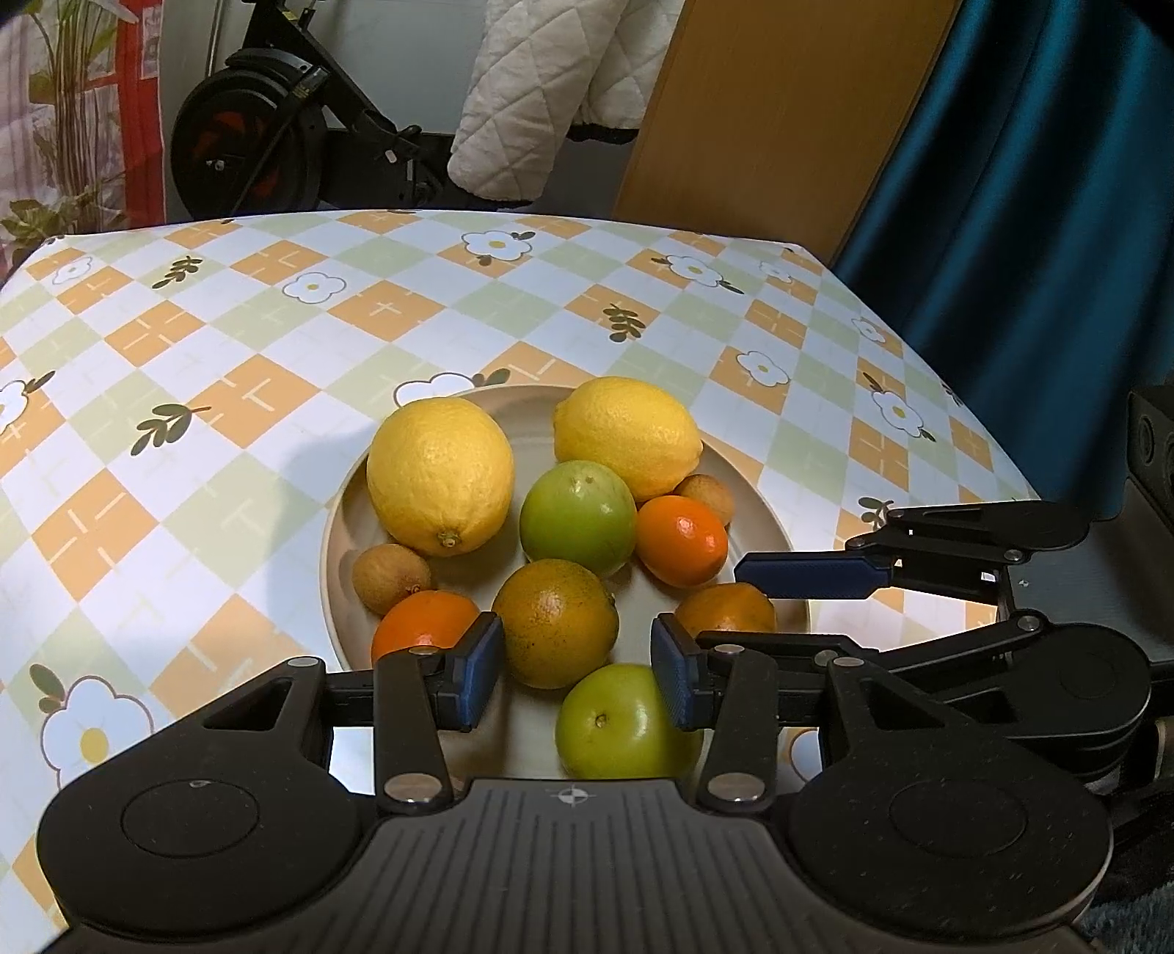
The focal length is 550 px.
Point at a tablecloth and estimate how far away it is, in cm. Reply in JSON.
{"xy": [221, 382], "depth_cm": 25.0}
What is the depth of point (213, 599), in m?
0.182
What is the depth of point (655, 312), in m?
0.396
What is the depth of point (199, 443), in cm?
22.3
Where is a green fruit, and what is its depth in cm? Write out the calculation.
Pixel: (578, 518)
Opposite edges: (523, 501), (637, 530)
Apparent span = sqrt((637 - 523)**2 + (530 - 501)**2) = 118 px
Physical span ~ 4.4 cm
Depth = focal length * physical span / apparent span = 550 * 4.4 / 118 = 20.5 cm
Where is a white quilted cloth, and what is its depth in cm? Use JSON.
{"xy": [544, 96], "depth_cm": 63.9}
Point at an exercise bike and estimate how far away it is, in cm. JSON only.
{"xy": [294, 147], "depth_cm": 87.0}
